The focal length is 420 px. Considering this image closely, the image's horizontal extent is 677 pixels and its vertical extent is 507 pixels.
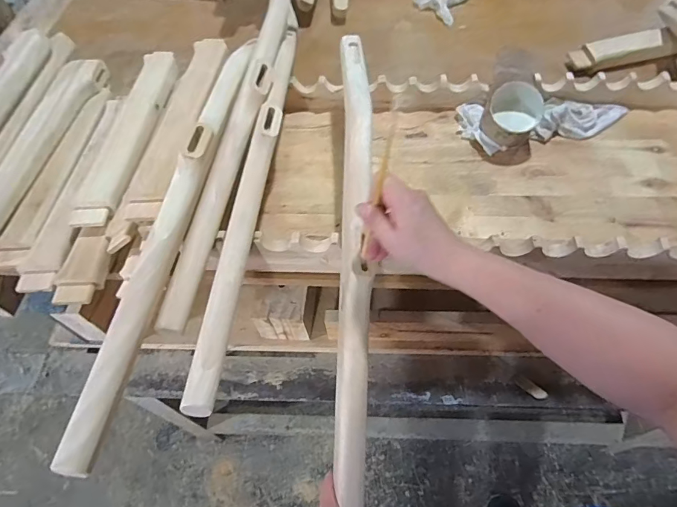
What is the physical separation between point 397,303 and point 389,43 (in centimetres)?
56.4

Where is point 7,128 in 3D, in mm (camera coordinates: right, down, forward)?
(-526, -196, 711)

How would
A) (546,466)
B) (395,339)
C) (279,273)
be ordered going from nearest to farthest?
(279,273) → (395,339) → (546,466)

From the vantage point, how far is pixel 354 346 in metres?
0.469

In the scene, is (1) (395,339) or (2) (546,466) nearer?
(1) (395,339)

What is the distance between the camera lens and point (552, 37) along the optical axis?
0.852m

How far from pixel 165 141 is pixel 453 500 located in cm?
120.9

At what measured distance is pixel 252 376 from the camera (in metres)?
0.701

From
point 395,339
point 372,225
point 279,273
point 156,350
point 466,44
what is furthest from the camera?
point 466,44

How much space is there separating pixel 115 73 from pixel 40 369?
0.560m

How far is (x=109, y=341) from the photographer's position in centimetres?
43.9

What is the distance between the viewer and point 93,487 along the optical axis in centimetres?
128.4

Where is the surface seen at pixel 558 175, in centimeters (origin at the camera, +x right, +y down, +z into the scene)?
(33.0, -11.5, 63.2)

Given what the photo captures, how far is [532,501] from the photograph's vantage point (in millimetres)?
1175

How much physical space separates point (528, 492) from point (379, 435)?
47.9 cm

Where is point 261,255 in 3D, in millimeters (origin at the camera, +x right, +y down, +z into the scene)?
(-103, 4, 572)

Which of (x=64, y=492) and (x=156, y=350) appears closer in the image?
(x=156, y=350)

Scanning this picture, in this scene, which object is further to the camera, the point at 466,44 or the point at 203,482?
the point at 203,482

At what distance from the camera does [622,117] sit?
683mm

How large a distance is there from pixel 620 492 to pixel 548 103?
1.130 metres

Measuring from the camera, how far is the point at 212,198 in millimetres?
570

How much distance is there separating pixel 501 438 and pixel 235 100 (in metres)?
1.123

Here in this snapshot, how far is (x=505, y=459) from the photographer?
124.2 centimetres
